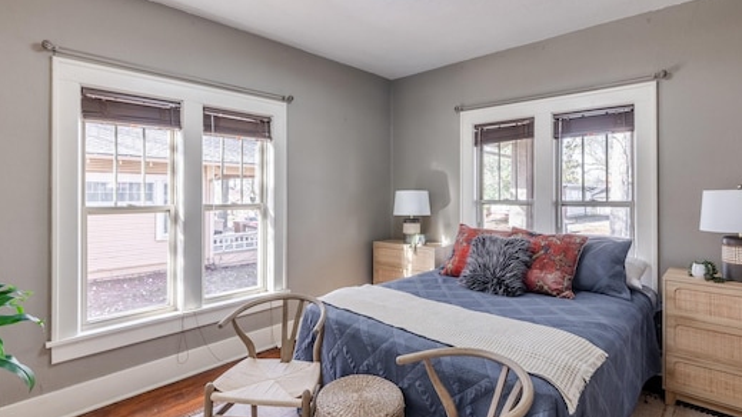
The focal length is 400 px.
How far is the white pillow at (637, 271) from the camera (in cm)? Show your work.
Edges: (637, 257), (637, 289)
Physical size: about 22.0 cm
Size in the image = 289 - 257 = 32 px
Distance from the camera = focal length * physical size / size in the image = 400 * 22.0 / 32 = 275.0 cm
